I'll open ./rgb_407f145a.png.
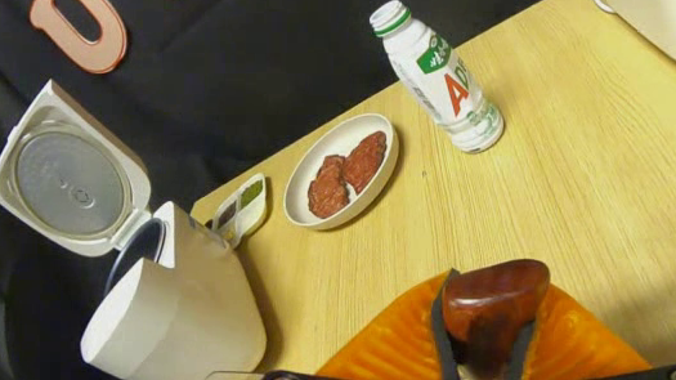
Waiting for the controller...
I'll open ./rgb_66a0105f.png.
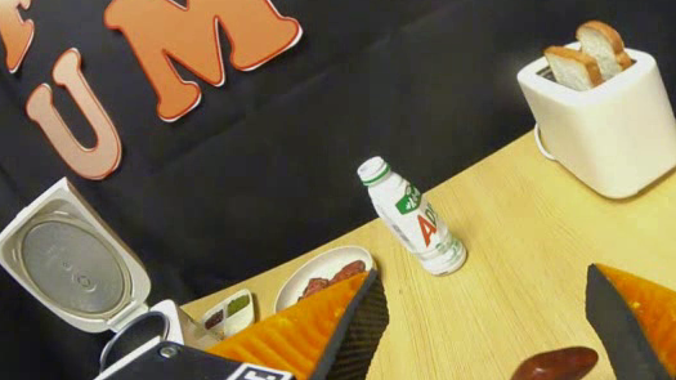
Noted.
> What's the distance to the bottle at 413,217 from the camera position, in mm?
473 millimetres or so.
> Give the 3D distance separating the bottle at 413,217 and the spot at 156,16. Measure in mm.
Looks like 647 millimetres.
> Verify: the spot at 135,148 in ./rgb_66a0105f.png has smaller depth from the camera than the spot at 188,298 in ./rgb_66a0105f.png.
yes
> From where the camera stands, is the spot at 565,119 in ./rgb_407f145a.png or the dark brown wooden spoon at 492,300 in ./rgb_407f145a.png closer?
That would be the dark brown wooden spoon at 492,300 in ./rgb_407f145a.png.
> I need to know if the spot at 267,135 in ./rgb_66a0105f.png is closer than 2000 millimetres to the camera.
yes
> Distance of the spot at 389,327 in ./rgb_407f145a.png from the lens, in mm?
Estimated at 112 millimetres.
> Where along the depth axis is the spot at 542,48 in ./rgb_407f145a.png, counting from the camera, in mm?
Its depth is about 436 millimetres.
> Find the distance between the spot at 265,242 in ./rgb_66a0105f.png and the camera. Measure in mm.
Looks like 936 millimetres.
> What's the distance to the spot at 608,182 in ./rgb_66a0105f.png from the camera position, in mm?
378 millimetres.
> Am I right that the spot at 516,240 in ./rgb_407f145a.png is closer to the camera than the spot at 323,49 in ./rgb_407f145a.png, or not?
yes
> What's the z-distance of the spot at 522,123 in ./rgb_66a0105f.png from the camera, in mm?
I'd say 740 millimetres.
